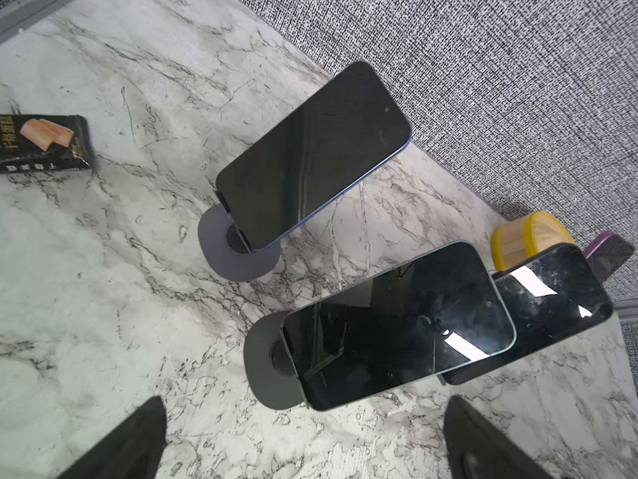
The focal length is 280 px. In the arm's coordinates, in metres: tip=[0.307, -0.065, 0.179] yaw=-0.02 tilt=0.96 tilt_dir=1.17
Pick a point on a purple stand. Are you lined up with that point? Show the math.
Purple stand: at (233, 255)
Spot straight below the gripper: (206, 390)
Gap right in the picture ≈ 0.012 m
Gap up in the picture ≈ 0.112 m
Picture right, in the arm's axes = (cos(yaw), sin(yaw)) = (cos(-0.02), sin(-0.02)) = (1.000, -0.020)
Picture up, in the arm's axes = (-sin(yaw), cos(yaw)) = (0.020, 1.000)
Move = gap right × picture right + gap up × picture up = 0.012 × (1.000, -0.020) + 0.112 × (0.020, 1.000) = (0.014, 0.112) m
Target = tip + move = (0.307, -0.065) + (0.014, 0.112) = (0.321, 0.047) m
Distance to move = √(0.014² + 0.112²) = 0.113 m
Lined up (within 0.02 m)? 0.113 ≥ 0.02, so no
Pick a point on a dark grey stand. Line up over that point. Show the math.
Dark grey stand: at (264, 359)
Spot straight below the gripper: (206, 390)
Gap right in the picture ≈ 0.049 m
Gap up in the picture ≈ 0.023 m
Picture right, in the arm's axes = (cos(yaw), sin(yaw)) = (cos(-0.02), sin(-0.02)) = (1.000, -0.020)
Picture up, in the arm's axes = (-sin(yaw), cos(yaw)) = (0.020, 1.000)
Move = gap right × picture right + gap up × picture up = 0.049 × (1.000, -0.020) + 0.023 × (0.020, 1.000) = (0.049, 0.022) m
Target = tip + move = (0.307, -0.065) + (0.049, 0.022) = (0.356, -0.043) m
Distance to move = √(0.049² + 0.022²) = 0.054 m
Lined up to begin with (within 0.02 m)? 0.054 ≥ 0.02, so no
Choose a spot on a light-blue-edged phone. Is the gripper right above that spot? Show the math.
Light-blue-edged phone: at (399, 325)
Spot straight below the gripper: (206, 390)
Gap right in the picture ≈ 0.098 m
Gap up in the picture ≈ 0.039 m
Picture right, in the arm's axes = (cos(yaw), sin(yaw)) = (cos(-0.02), sin(-0.02)) = (1.000, -0.020)
Picture up, in the arm's axes = (-sin(yaw), cos(yaw)) = (0.020, 1.000)
Move = gap right × picture right + gap up × picture up = 0.098 × (1.000, -0.020) + 0.039 × (0.020, 1.000) = (0.099, 0.037) m
Target = tip + move = (0.307, -0.065) + (0.099, 0.037) = (0.406, -0.028) m
Distance to move = √(0.099² + 0.037²) = 0.106 m
Lined up (within 0.02 m)? 0.106 ≥ 0.02, so no
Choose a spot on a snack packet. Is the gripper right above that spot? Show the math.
Snack packet: at (24, 145)
Spot straight below the gripper: (206, 390)
Gap right in the picture ≈ -0.155 m
Gap up in the picture ≈ 0.160 m
Picture right, in the arm's axes = (cos(yaw), sin(yaw)) = (cos(-0.02), sin(-0.02)) = (1.000, -0.020)
Picture up, in the arm's axes = (-sin(yaw), cos(yaw)) = (0.020, 1.000)
Move = gap right × picture right + gap up × picture up = -0.155 × (1.000, -0.020) + 0.160 × (0.020, 1.000) = (-0.152, 0.163) m
Target = tip + move = (0.307, -0.065) + (-0.152, 0.163) = (0.155, 0.098) m
Distance to move = √((-0.152)² + 0.163²) = 0.223 m
Lined up (within 0.02 m)? 0.223 ≥ 0.02, so no
